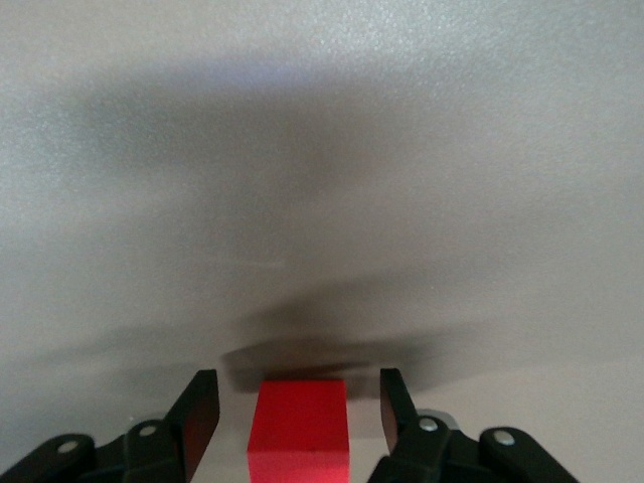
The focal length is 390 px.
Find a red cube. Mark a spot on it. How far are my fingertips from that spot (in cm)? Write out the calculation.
Where the fingertips would meet: pixel (298, 384), depth ~ 16.4 cm
Red cube: pixel (297, 423), depth ~ 14.1 cm
Forward = object depth - fingertip depth = 14.1 - 16.4 = -2.3 cm
Right of the fingertips ~ 0.1 cm
Down from the fingertips ~ 0.6 cm
Total distance = sqrt(forward**2 + right**2 + down**2) = sqrt((-2.3)**2 + 0.1**2 + 0.6**2) = 2.4 cm
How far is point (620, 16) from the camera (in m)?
0.111
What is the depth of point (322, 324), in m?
0.150
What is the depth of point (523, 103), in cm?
12.0
